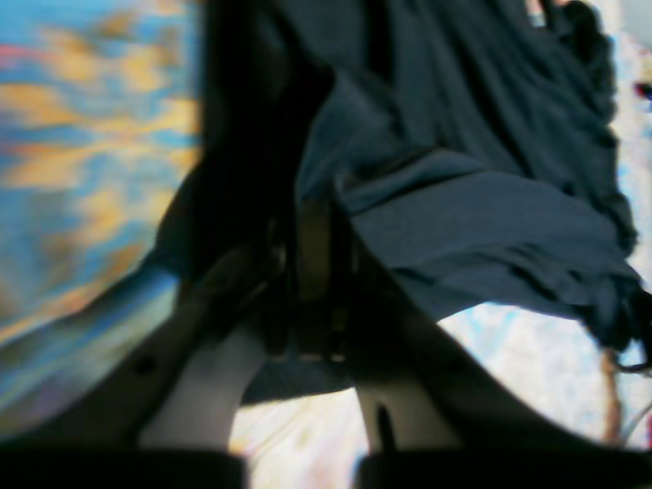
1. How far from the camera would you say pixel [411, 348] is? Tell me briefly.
The distance from the camera to pixel [411, 348] is 6.8 cm.
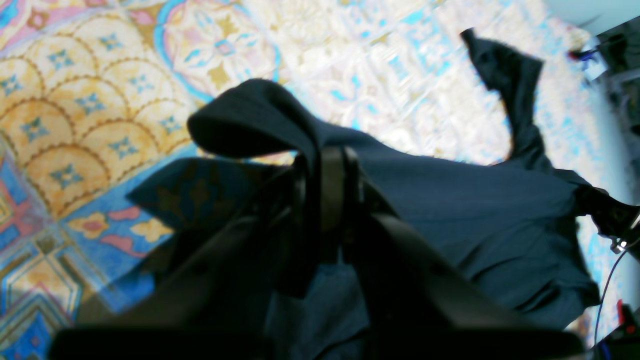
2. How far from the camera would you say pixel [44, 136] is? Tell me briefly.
The distance from the camera to pixel [44, 136] is 13.3 cm.
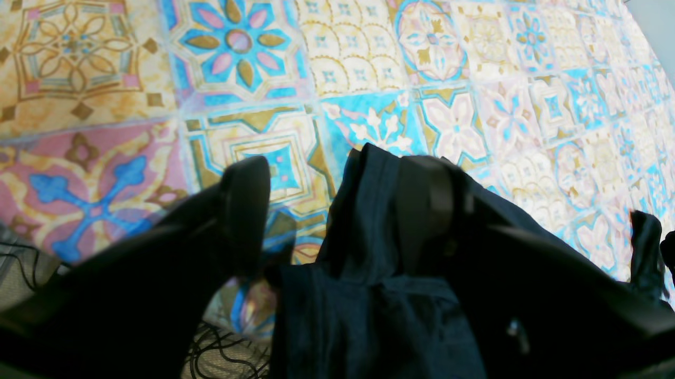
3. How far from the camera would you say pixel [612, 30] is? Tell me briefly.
The distance from the camera to pixel [612, 30] is 48.5 cm.
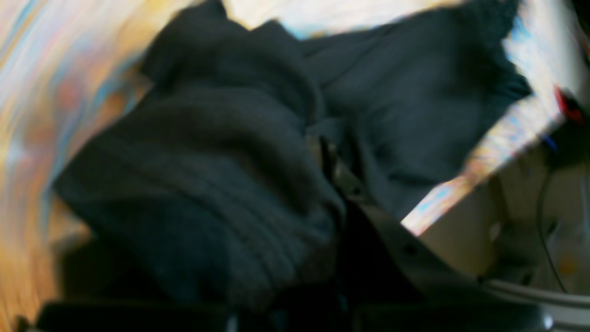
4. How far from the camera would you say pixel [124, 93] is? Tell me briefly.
The distance from the camera to pixel [124, 93] is 12.2 cm.
